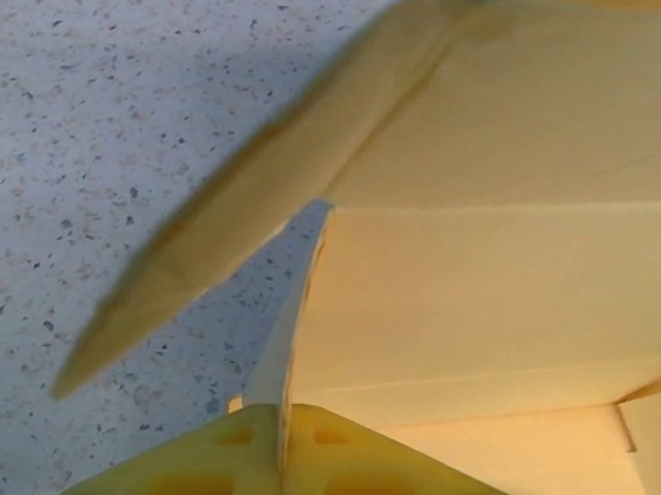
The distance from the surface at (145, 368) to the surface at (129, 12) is 16.0cm.
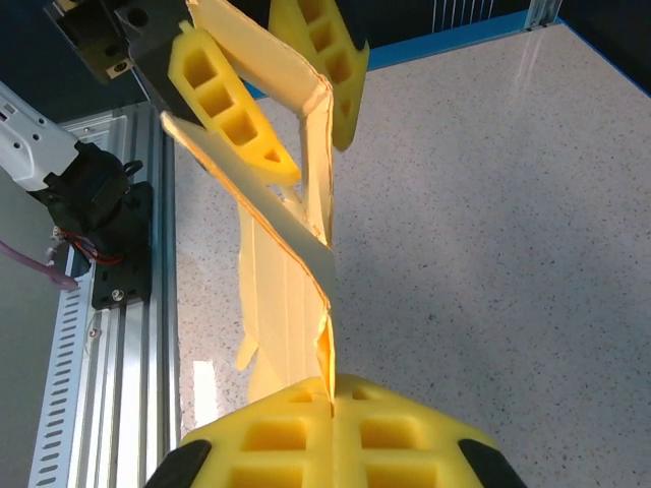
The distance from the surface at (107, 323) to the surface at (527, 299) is 48.3cm.
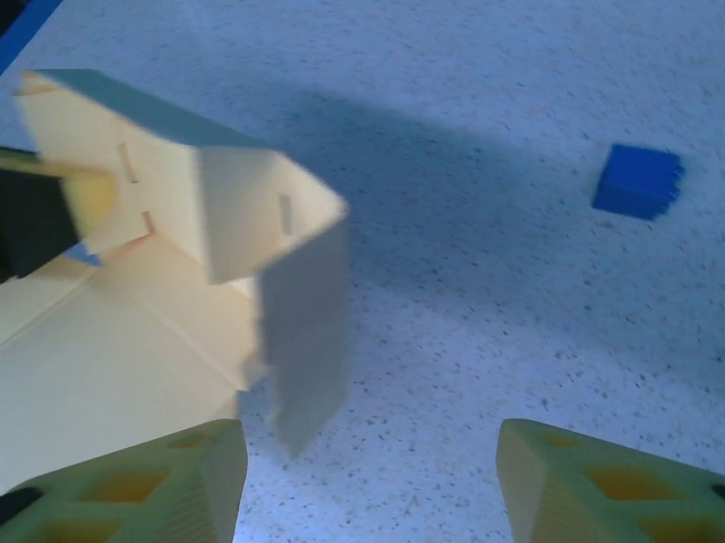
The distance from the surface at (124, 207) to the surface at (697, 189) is 37.2cm.
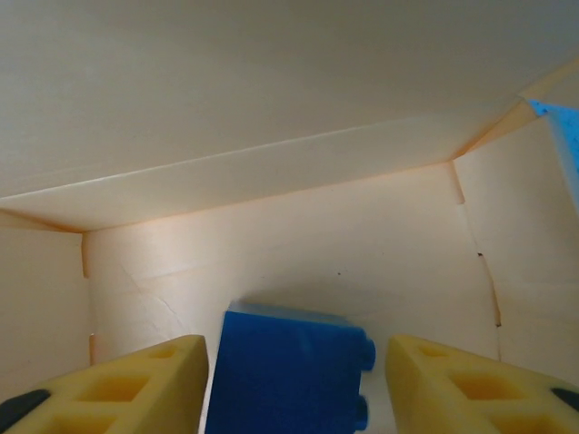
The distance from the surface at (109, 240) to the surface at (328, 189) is 8.3cm.
